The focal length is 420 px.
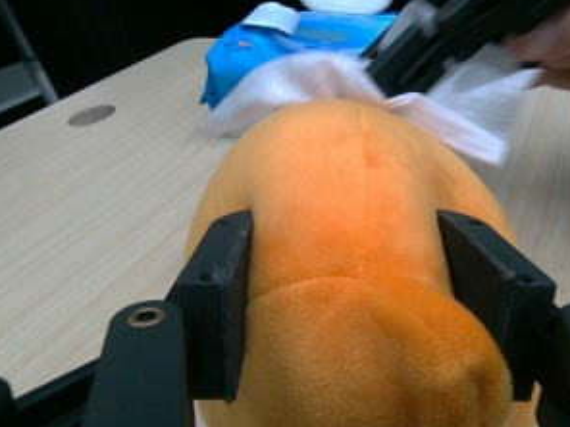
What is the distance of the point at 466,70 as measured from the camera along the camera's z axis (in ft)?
0.509

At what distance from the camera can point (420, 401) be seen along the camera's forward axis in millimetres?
62

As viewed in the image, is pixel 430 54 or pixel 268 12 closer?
pixel 430 54

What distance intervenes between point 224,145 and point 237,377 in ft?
0.976

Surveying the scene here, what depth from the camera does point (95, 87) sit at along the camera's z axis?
1.744 ft

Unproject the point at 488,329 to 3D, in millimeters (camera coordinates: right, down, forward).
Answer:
(37, 21, 73)

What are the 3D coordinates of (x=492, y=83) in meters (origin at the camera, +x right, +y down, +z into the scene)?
(0.078, -0.049, 0.153)

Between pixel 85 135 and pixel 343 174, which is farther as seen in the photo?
pixel 85 135

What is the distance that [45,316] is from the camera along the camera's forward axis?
0.234 metres

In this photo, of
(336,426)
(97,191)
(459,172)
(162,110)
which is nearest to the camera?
(336,426)

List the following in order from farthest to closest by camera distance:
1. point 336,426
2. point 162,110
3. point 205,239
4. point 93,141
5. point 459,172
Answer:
1. point 162,110
2. point 93,141
3. point 459,172
4. point 205,239
5. point 336,426

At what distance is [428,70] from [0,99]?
210.0cm

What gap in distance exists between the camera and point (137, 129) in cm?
40.7

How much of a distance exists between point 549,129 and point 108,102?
17.19 inches

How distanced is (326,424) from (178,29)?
1.620 metres

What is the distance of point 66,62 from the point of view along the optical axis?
1.890 m

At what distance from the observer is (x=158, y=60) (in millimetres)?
579

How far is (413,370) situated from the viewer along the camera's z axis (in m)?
0.064

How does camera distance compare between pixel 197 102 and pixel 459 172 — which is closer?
pixel 459 172

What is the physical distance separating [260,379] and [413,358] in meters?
0.027

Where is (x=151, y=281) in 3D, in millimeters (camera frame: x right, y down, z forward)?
(-75, 39, 241)

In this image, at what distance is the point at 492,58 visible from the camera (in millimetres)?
155
